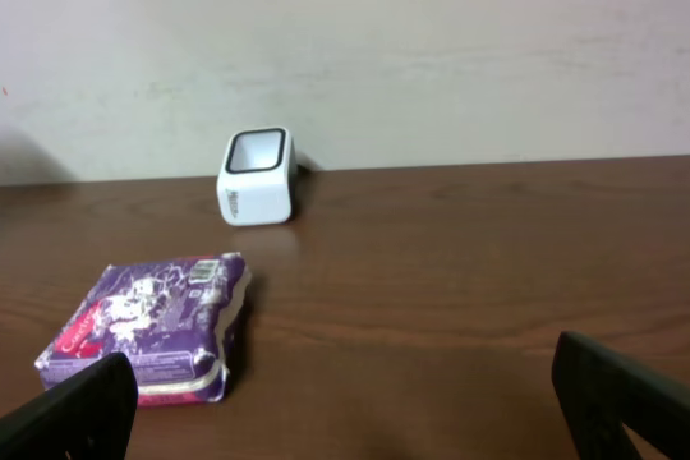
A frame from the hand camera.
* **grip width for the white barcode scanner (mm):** 90
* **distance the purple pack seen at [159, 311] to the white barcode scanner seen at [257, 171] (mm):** 235
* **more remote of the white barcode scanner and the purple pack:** white barcode scanner
